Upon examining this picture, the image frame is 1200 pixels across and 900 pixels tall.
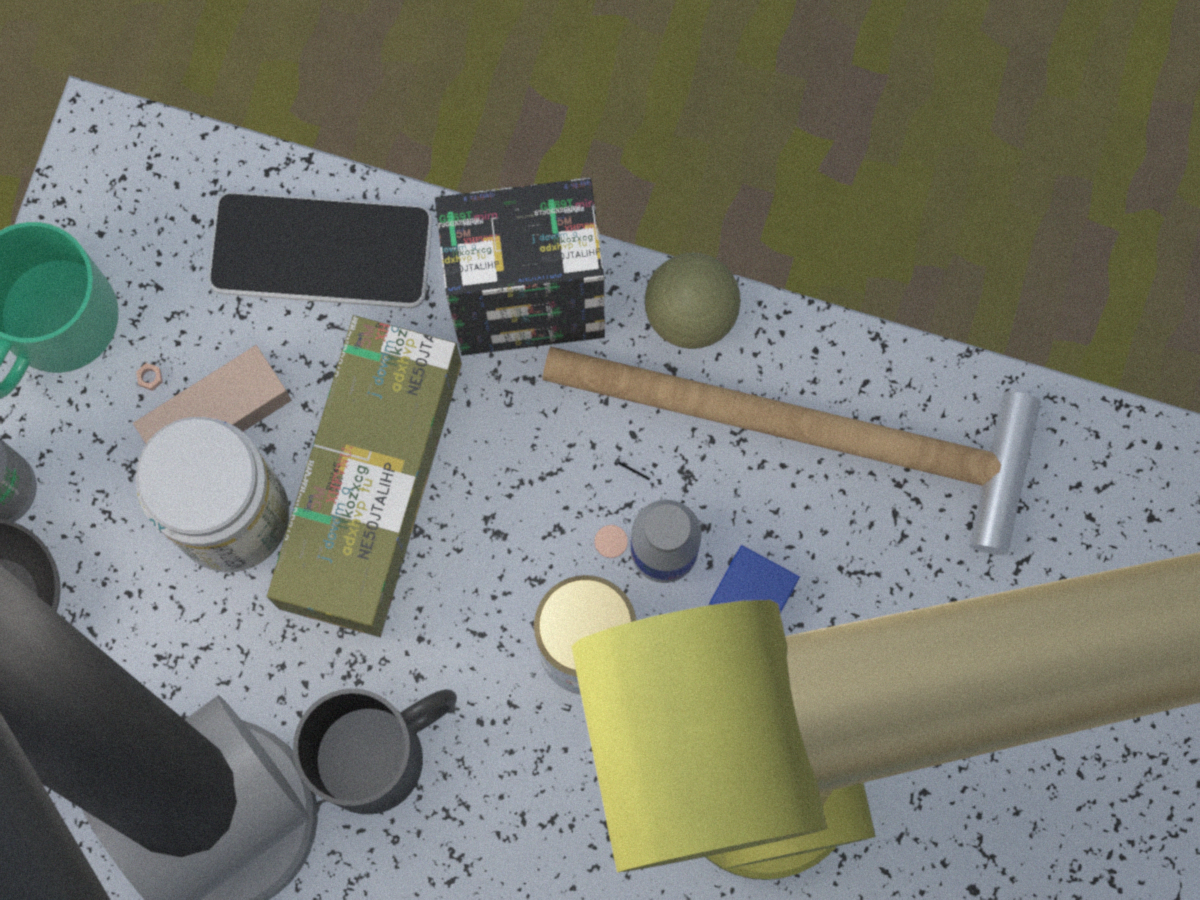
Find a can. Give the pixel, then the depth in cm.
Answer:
[575,620], 156.8 cm

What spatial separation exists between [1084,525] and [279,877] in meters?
0.60

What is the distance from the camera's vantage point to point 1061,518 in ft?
5.59

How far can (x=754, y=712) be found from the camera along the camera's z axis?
104.6cm

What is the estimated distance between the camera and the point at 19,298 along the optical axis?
1733 millimetres

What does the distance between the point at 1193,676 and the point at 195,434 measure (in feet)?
2.22

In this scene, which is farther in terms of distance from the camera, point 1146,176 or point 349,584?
point 1146,176

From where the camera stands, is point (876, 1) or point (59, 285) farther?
point (876, 1)

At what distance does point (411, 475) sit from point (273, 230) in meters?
0.22

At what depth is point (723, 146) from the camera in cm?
252.0

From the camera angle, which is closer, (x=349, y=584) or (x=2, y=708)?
(x=2, y=708)

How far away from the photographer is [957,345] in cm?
172.8

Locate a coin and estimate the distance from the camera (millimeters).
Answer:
[611, 541], 1699 millimeters

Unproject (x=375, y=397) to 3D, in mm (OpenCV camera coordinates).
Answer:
(-151, -35, 1656)

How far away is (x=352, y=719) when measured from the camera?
1.67m

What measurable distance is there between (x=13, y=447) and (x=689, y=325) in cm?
48.0

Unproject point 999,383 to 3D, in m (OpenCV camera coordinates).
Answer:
(0.280, -0.047, 1.722)

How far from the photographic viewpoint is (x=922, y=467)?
1.69 meters

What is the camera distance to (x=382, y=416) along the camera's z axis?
5.424 feet
